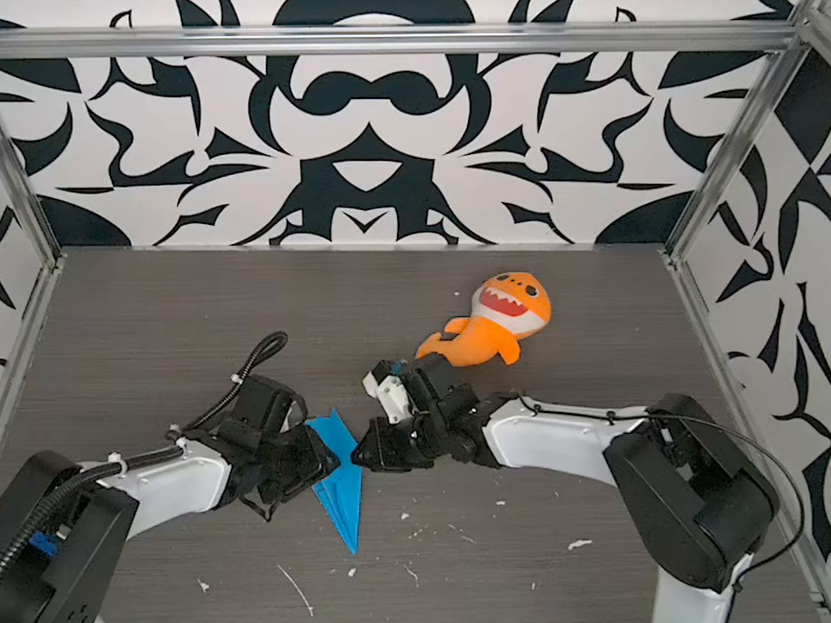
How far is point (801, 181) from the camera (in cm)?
97.0
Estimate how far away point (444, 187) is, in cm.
119.3
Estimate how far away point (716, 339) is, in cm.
117.7
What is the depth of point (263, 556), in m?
0.888
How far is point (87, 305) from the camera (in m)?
1.203
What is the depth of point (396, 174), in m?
1.166
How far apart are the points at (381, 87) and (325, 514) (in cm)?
64.7
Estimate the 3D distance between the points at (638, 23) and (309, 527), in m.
0.860
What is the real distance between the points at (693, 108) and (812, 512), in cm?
63.3
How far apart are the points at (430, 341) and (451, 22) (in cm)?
48.6
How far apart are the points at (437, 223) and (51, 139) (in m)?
0.695
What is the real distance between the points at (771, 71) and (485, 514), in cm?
78.5
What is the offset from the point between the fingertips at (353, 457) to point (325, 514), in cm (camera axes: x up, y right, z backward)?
-7.4, -3.9, 2.6
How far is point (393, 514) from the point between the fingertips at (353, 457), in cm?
9.5
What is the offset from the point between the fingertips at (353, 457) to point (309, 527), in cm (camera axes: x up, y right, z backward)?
-9.0, -6.2, 2.9
